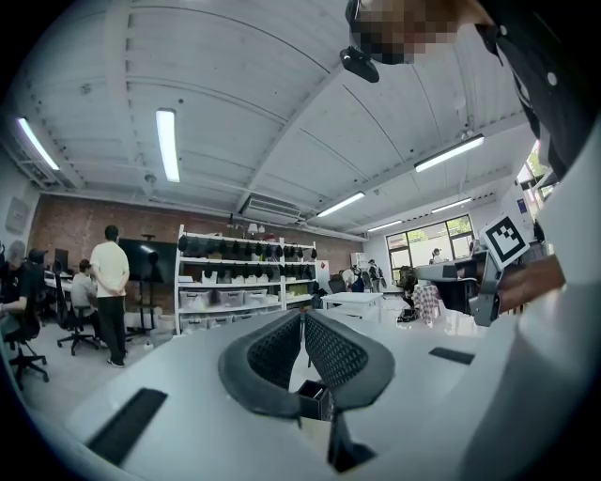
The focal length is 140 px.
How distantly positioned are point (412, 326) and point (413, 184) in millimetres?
2922

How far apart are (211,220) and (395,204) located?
15.558 feet

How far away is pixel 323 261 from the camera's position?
3829 mm

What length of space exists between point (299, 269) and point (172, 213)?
3060 mm

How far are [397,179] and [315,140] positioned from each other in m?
1.94

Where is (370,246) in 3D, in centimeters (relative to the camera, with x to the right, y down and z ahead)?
(281.0, 22.3, 537.1)

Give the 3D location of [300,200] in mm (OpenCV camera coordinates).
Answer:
(-19, -965, 3282)

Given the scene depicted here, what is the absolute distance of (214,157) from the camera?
175.6cm

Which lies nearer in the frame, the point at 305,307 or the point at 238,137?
the point at 238,137

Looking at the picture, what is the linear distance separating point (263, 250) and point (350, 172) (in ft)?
7.40

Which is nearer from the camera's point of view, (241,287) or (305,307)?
(241,287)

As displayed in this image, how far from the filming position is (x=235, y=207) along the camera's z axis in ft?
10.38

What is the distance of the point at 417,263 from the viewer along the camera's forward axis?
14.652ft

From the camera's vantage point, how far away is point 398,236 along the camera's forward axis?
4.91 meters

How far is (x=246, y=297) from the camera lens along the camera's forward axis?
2.40m

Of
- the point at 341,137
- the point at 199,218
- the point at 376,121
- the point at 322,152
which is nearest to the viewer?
the point at 376,121

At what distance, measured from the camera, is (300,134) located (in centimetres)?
158.1

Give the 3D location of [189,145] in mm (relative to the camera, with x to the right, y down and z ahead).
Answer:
(-1543, -1330, 1427)

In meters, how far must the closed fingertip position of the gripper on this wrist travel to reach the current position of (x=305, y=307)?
3.59

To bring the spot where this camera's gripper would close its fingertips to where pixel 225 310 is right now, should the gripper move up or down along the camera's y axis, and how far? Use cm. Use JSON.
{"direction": "down", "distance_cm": 111.9}

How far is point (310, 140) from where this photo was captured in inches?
66.02

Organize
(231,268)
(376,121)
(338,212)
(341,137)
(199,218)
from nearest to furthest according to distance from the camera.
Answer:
(376,121) < (341,137) < (231,268) < (199,218) < (338,212)

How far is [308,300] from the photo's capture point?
3384 millimetres

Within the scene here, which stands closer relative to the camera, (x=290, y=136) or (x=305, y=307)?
(x=290, y=136)

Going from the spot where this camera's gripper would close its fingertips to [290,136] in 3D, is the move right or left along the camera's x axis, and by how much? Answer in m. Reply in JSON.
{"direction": "left", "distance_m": 0.127}

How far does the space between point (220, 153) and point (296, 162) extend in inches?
46.07

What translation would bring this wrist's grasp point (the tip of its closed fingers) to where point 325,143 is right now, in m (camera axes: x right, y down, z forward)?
(0.334, -1.421, 1.619)
